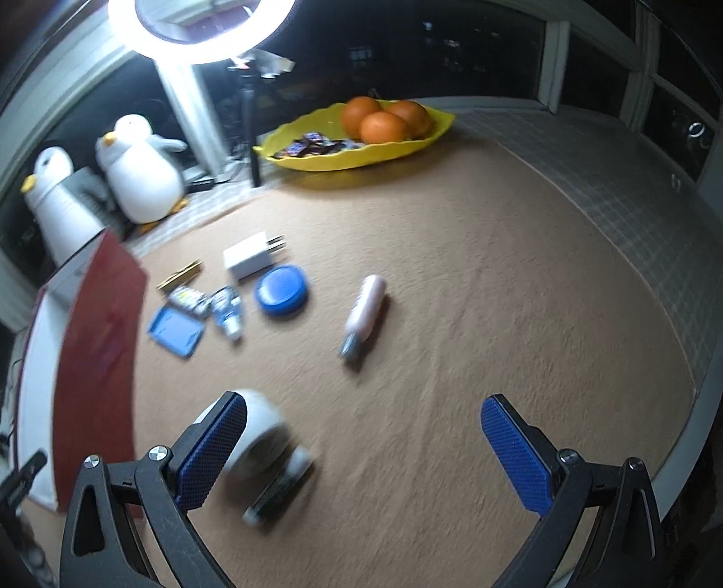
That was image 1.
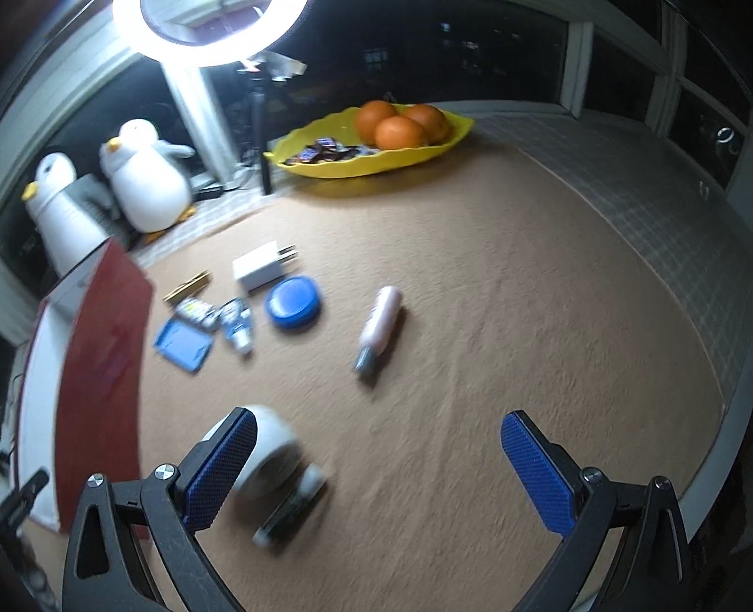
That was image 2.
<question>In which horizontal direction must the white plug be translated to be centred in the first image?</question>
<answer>Right.</answer>
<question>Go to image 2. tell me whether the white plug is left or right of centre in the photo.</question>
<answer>Left.</answer>
